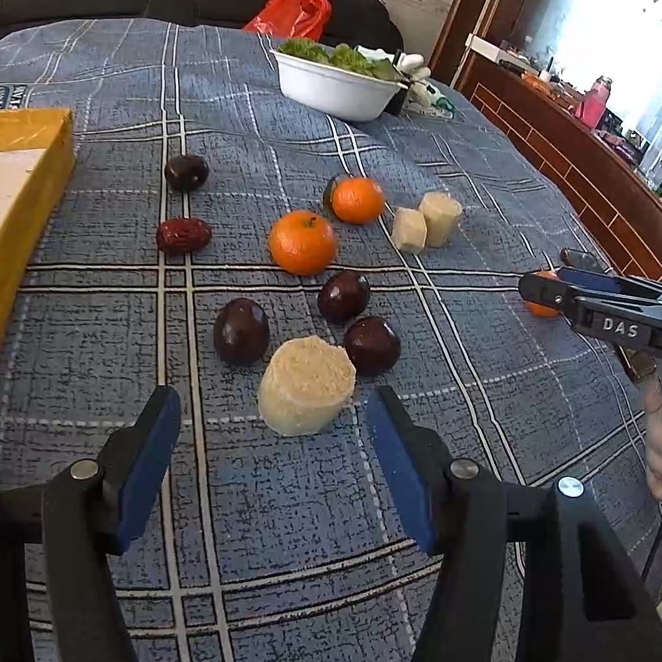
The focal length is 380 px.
**Taking the top-left corner as the origin, which would have the minimum y pixel coordinate, the red date near (183, 235) or the pale peeled chunk near (306, 383)?**
the red date

**If the arm is centered on the red date near (183, 235) and needs to be centered on the pale peeled chunk near (306, 383), does it move right or left in the camera view?**
right

**Scanning the image from right to left, is the red date near (183, 235) passed before the pale peeled chunk near (306, 383)?**
no

